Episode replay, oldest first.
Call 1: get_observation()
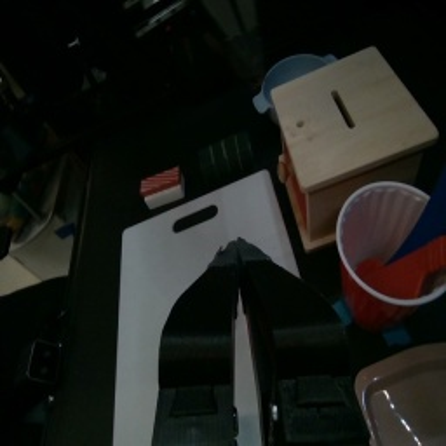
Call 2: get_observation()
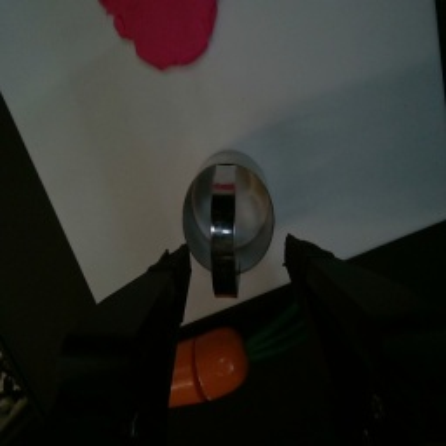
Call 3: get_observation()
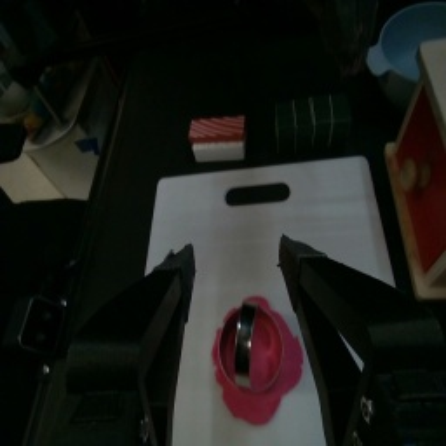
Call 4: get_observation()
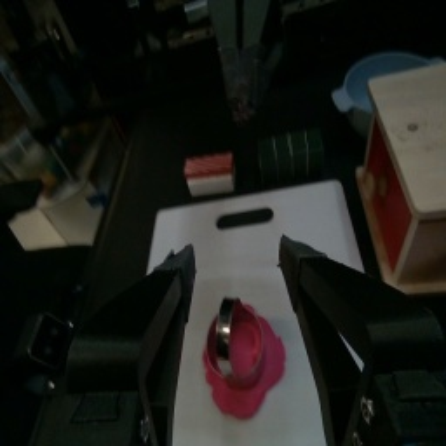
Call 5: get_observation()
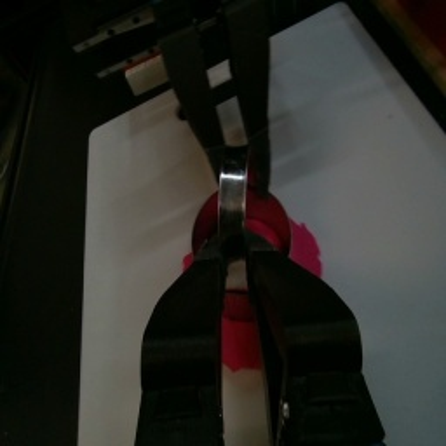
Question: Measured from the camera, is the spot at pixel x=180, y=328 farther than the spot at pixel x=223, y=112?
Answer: no

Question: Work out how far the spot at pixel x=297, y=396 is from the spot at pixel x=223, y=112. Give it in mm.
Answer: 170 millimeters

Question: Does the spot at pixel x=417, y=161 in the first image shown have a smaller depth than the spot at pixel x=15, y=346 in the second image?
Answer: no

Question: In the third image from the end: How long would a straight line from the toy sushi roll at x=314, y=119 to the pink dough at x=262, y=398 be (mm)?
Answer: 244 millimeters

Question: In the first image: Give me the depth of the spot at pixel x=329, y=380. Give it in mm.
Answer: 71 millimeters

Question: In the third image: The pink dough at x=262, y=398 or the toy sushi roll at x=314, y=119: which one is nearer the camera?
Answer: the pink dough

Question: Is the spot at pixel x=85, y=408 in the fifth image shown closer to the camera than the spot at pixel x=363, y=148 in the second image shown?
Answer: yes

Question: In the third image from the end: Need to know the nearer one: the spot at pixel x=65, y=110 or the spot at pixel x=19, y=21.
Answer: the spot at pixel x=19, y=21

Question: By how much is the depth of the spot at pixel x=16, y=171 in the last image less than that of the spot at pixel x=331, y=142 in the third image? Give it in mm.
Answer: 119 millimeters

